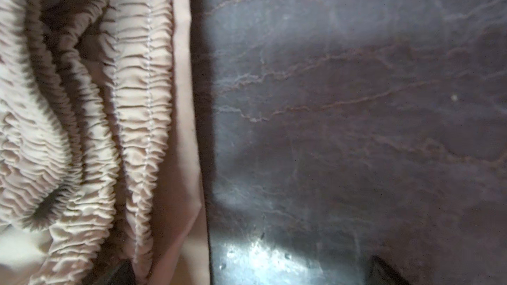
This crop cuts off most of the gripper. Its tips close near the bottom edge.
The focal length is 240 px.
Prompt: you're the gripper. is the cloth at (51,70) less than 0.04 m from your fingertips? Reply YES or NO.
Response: NO

